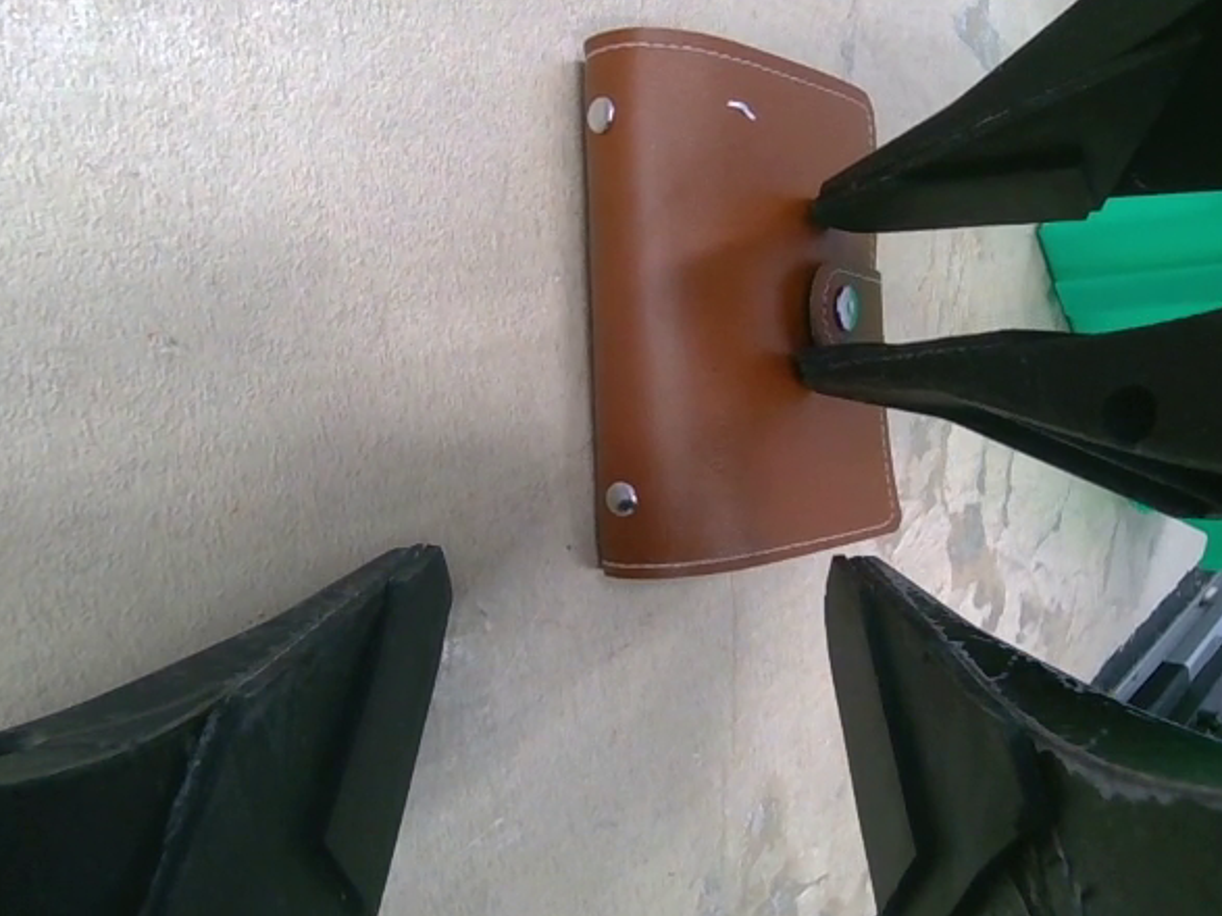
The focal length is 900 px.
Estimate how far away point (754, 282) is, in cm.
17.9
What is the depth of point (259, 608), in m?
0.136
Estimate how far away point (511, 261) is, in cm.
16.8
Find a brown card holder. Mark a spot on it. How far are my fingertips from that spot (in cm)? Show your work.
Where the fingertips would meet: pixel (633, 571), depth ≈ 14.8 cm
Brown card holder: pixel (742, 465), depth ≈ 17.6 cm
Forward = object depth - fingertip depth = 17.6 - 14.8 = 2.8 cm
Right of the fingertips ≈ 2.0 cm
Down from the fingertips ≈ -1.6 cm
Distance = sqrt(forward^2 + right^2 + down^2) = sqrt(2.8^2 + 2.0^2 + (-1.6)^2) = 3.8 cm
